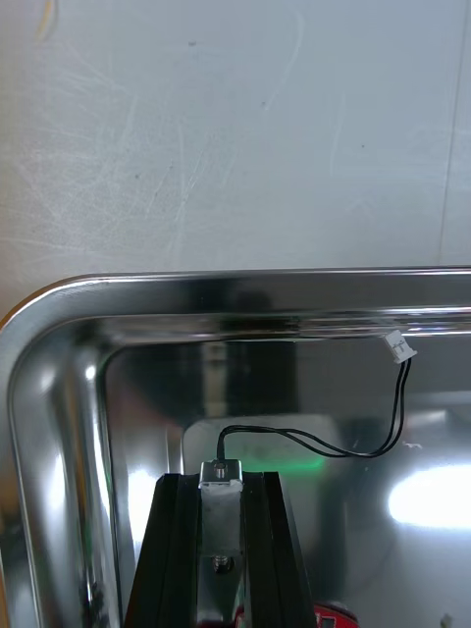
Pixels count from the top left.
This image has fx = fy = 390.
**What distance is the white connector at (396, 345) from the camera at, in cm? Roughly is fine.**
14

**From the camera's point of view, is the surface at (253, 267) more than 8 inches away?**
No

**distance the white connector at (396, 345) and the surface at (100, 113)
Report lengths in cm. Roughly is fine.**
13

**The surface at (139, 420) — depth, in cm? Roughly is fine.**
15

